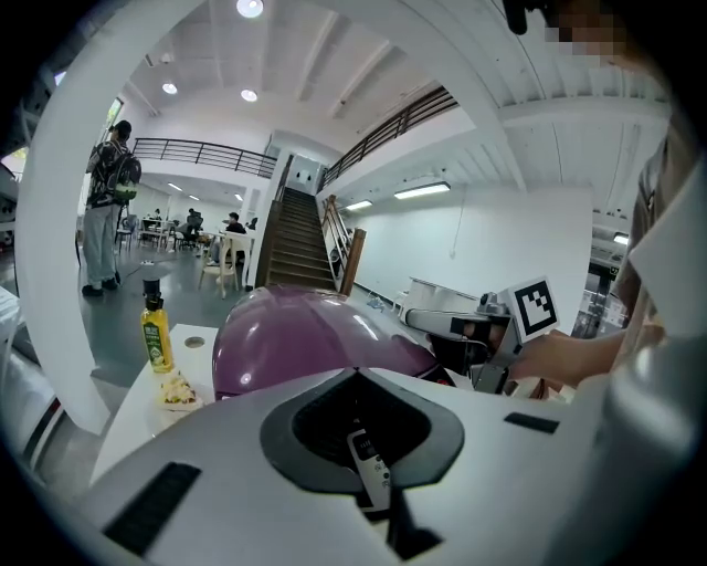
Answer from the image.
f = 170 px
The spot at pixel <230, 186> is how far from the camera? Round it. 186 inches, roughly.
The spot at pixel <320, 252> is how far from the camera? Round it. 143 inches, roughly.
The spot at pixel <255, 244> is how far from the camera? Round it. 80 inches, roughly.
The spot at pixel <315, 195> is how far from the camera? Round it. 235 inches, roughly.
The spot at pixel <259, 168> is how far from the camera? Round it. 188 inches, roughly.
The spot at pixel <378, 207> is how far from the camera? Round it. 173 inches, roughly.
